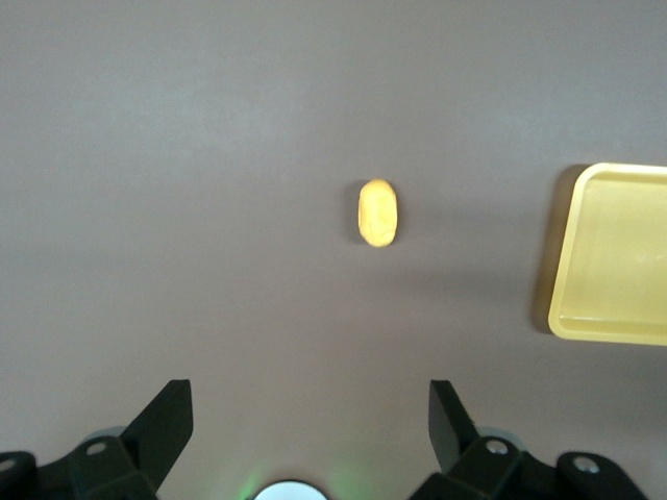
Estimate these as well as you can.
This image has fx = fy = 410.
Question: Which of pixel (134, 459) and pixel (186, 333) is at the front, depth-wise?
Answer: It's pixel (134, 459).

Question: Tell me how far into the scene pixel (614, 104) sits, measured from the camera. Report lengths in centimetres.
Answer: 55.0 cm or so.

Question: Of the two, pixel (618, 70) and pixel (166, 348), which is closest to the camera?
Answer: Pixel (618, 70) is nearer the lens.

Question: What's the camera depth reading for pixel (552, 347) in centimetres?
Answer: That's 63.1 cm.

Question: Estimate the true distance between pixel (618, 70) and pixel (134, 459). Report lengths in centimetres.
Answer: I'd say 68.3 cm.

Question: How far does pixel (634, 216) lie from the point of view of this shot in centimetres?
Answer: It's 58.5 cm away.

Question: Taking depth into account, what's the distance between pixel (634, 216) and pixel (552, 347) in centimetres?
Answer: Roughly 22.8 cm.

